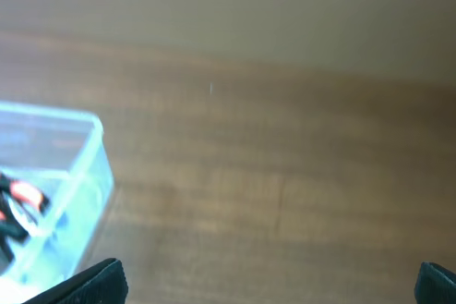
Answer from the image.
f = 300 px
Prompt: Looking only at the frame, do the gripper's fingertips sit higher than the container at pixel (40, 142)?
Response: No.

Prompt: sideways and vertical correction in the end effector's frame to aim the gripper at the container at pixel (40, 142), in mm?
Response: Aligning the claw with the container at pixel (40, 142) in the end effector's frame takes 267 millimeters left and 47 millimeters down.

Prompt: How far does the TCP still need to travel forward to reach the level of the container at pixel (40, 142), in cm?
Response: 24.8 centimeters forward.

